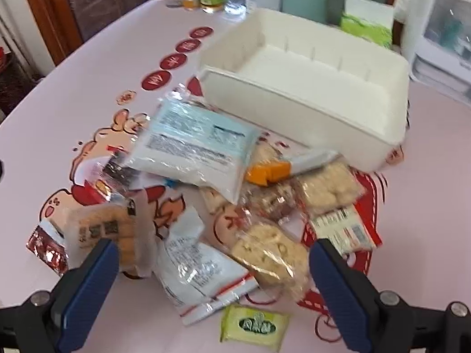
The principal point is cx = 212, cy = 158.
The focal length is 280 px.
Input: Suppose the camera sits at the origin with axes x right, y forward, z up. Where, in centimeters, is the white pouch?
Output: (-1.3, 24.3, -10.0)
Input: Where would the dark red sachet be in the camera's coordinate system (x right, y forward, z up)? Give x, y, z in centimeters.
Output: (-21.8, 30.0, -10.8)
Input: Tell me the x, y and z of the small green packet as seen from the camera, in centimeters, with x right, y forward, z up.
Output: (4.0, 24.1, -16.2)
